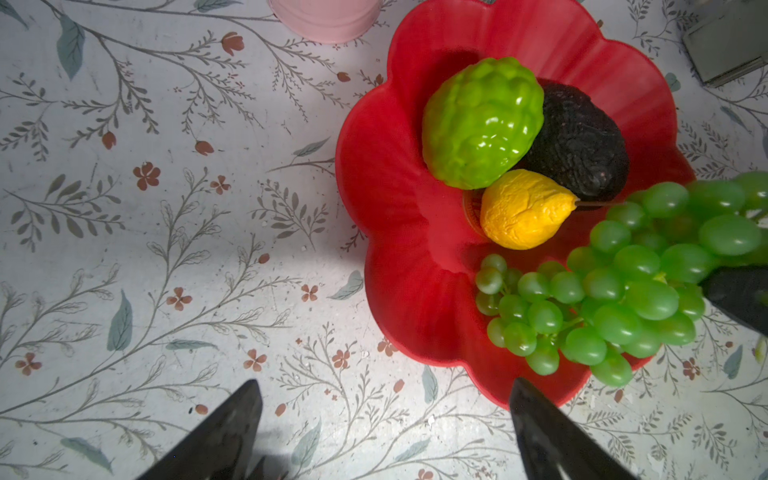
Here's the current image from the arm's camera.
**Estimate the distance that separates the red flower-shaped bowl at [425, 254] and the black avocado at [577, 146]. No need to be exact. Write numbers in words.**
One hundred twenty millimetres.

